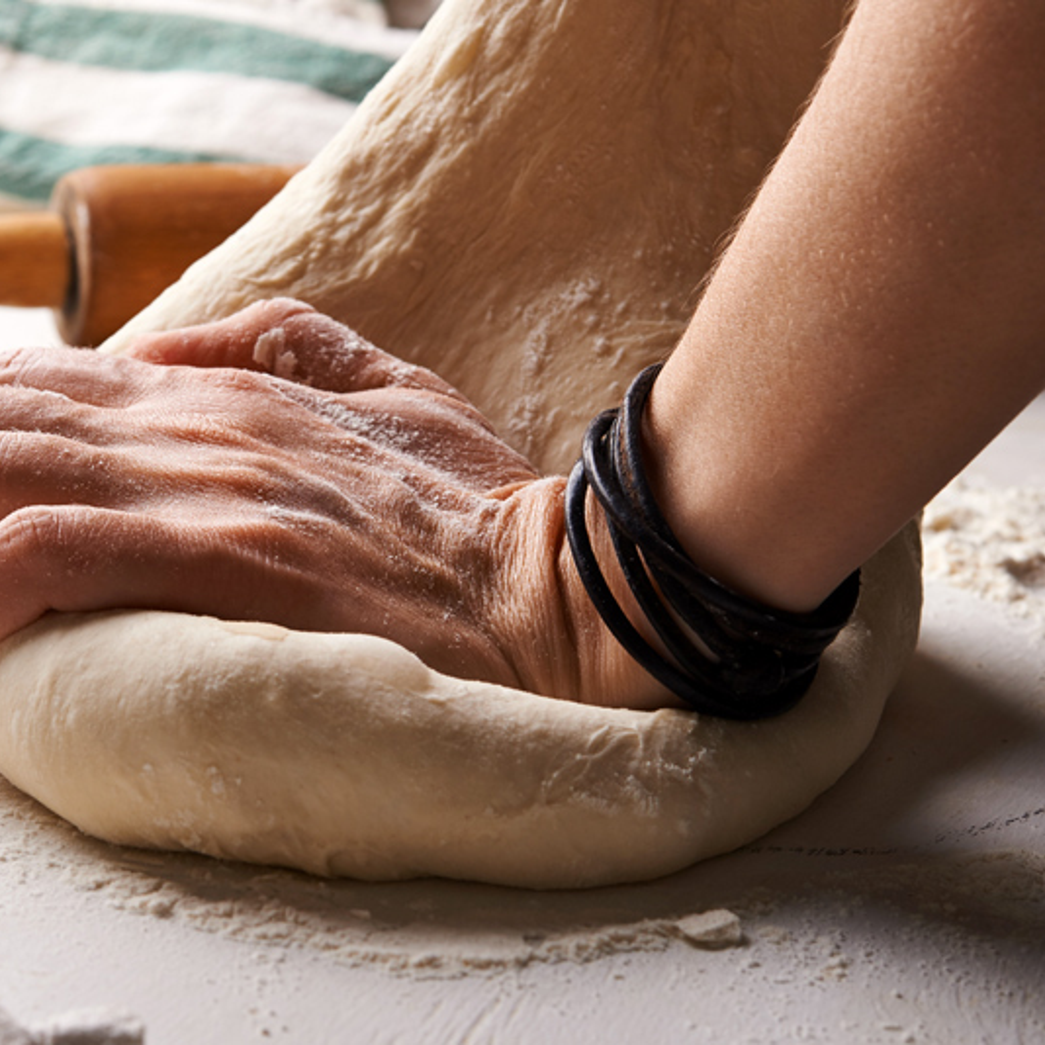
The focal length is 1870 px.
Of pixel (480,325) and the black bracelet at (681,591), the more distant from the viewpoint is pixel (480,325).
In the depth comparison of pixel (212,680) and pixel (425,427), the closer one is pixel (212,680).
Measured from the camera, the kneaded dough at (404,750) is 40.5 cm away.
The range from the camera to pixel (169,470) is 45.3 cm.
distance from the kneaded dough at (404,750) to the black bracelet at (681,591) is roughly 7.4 cm
